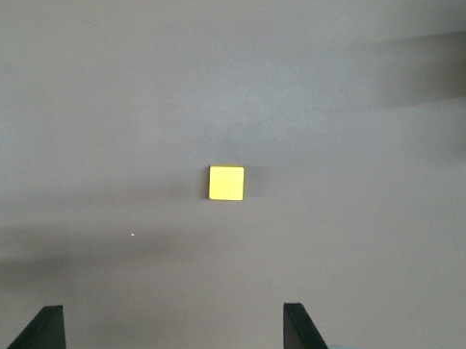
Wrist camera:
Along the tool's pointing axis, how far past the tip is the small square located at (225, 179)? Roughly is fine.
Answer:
15 inches
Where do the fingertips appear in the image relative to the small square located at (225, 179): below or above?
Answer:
Below
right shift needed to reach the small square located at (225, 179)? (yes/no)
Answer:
Yes
